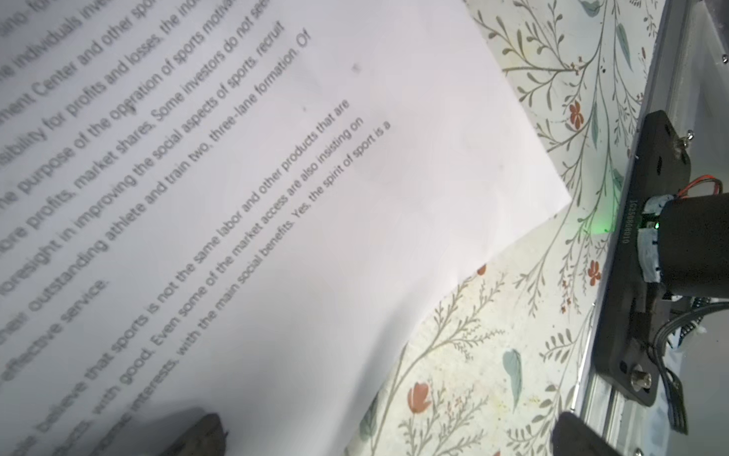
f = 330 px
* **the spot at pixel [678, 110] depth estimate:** 280 mm
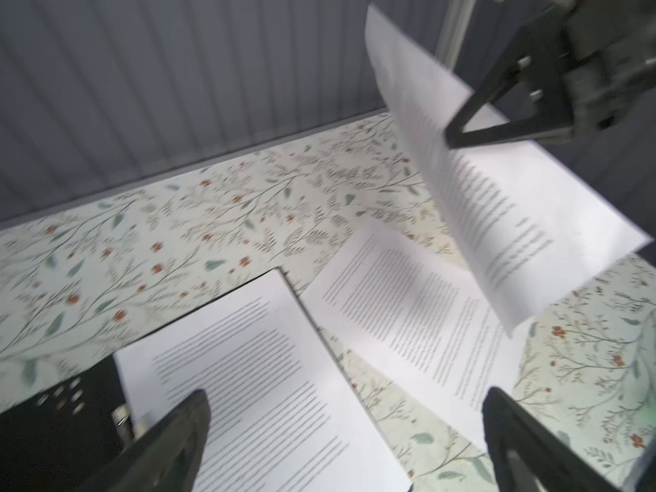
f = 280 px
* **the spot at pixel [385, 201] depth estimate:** 525 mm
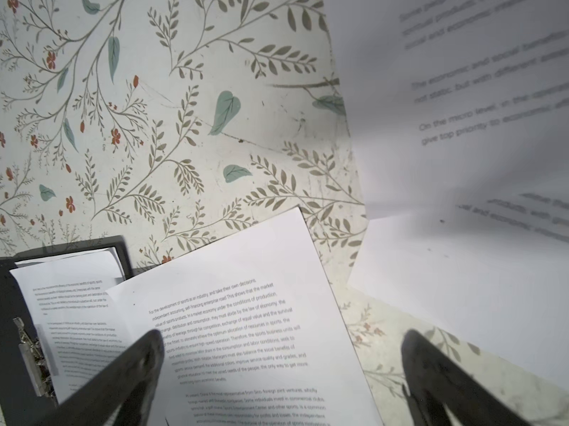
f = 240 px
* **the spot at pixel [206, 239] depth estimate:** 189 mm
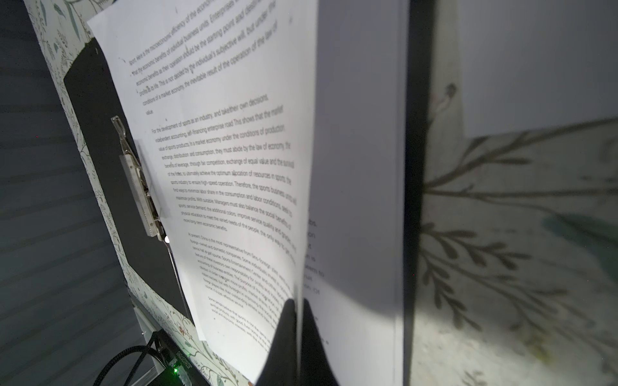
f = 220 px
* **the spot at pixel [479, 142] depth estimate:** 62 mm
